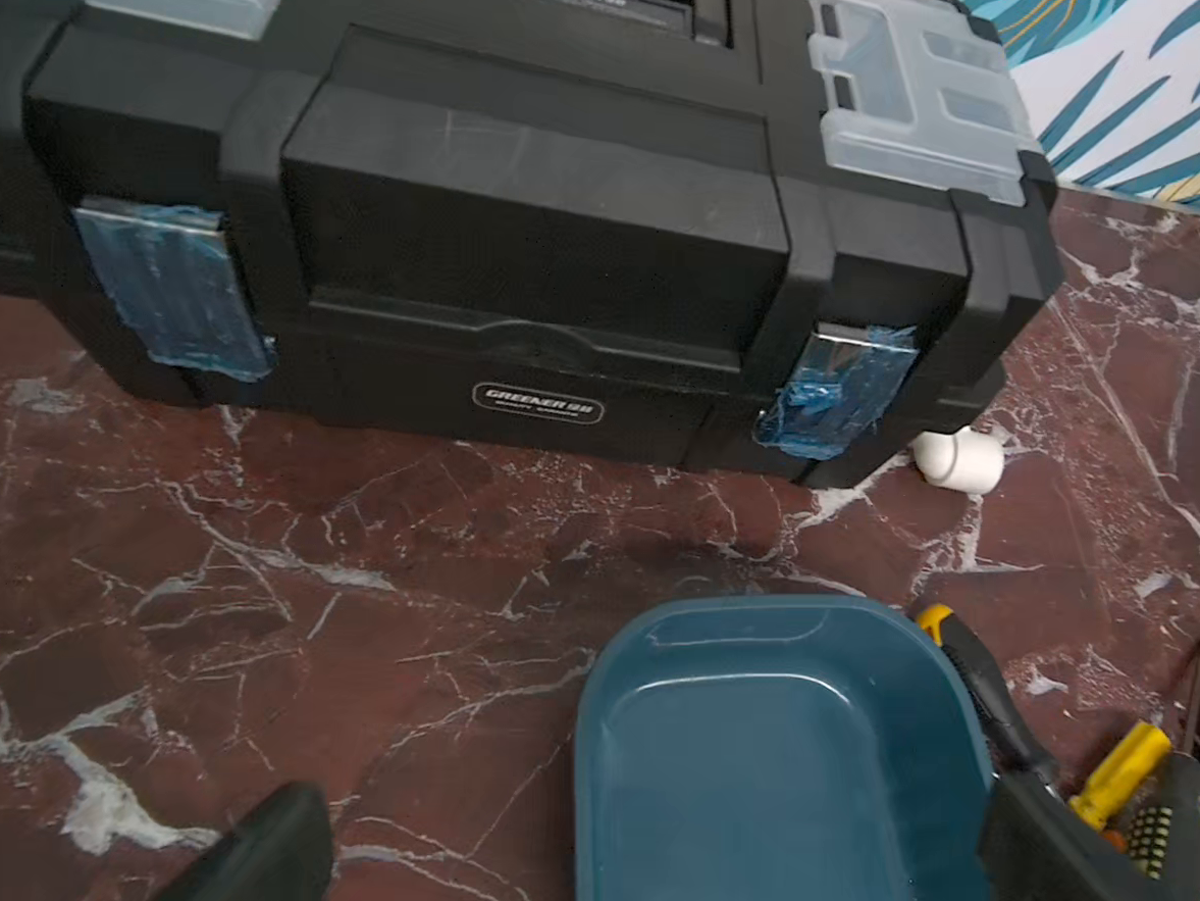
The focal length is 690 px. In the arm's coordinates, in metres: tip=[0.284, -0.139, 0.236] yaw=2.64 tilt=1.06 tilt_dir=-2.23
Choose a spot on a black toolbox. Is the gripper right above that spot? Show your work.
Black toolbox: at (394, 147)
Spot straight below the gripper: (502, 861)
Gap right in the picture ≈ -0.069 m
Gap up in the picture ≈ 0.174 m
Picture right, in the arm's axes = (cos(yaw), sin(yaw)) = (cos(2.64), sin(2.64)) = (-0.877, 0.481)
Picture up, in the arm's axes = (-sin(yaw), cos(yaw)) = (-0.481, -0.877)
Move = gap right × picture right + gap up × picture up = -0.069 × (-0.877, 0.481) + 0.174 × (-0.481, -0.877) = (-0.023, -0.186) m
New position = tip + move = (0.284, -0.139) + (-0.023, -0.186) = (0.261, -0.325) m
Length of the move = √((-0.023)² + (-0.186)²) = 0.187 m
Lined up (within 0.02 m)? 0.187 ≥ 0.02, so no
